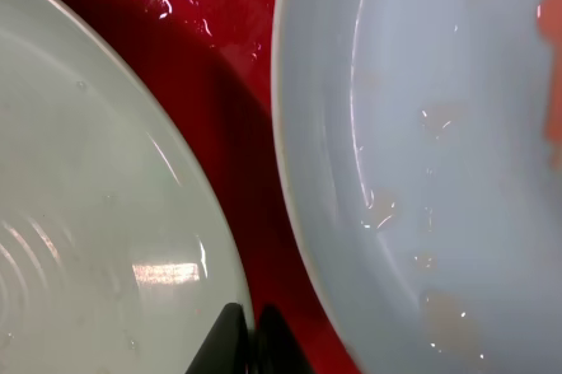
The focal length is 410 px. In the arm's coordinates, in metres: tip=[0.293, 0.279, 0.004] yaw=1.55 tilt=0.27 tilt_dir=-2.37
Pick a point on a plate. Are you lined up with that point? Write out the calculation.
Plate: pixel (476, 215)
Going straight down, the gripper lands at: (256, 302)
Gap right in the image ~ 0.046 m
Gap up in the image ~ 0.027 m
Image right, in the arm's axes = (cos(yaw), sin(yaw)) = (cos(1.55), sin(1.55)) = (0.021, 1.000)
Image up, in the arm's axes = (-sin(yaw), cos(yaw)) = (-1.000, 0.021)
Move = gap right * image right + gap up * image up = 0.046 * (0.021, 1.000) + 0.027 * (-1.000, 0.021) = (-0.026, 0.047) m
New position = tip + move = (0.293, 0.279) + (-0.026, 0.047) = (0.267, 0.326) m
Length of the move = sqrt((-0.026)**2 + 0.047**2) = 0.054 m
Lined up (within 0.02 m)? 0.054 >= 0.02, so no
